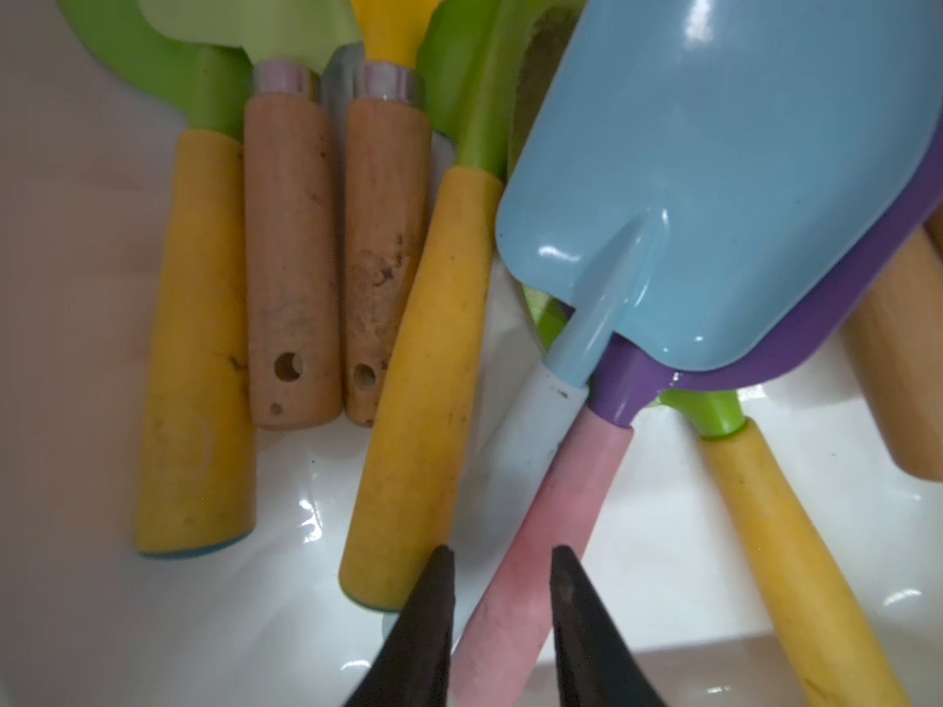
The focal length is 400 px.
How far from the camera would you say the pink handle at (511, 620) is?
Approximately 10.6 centimeters.
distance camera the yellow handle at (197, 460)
Approximately 9.5 centimeters.
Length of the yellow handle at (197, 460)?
Approximately 9.9 centimeters.
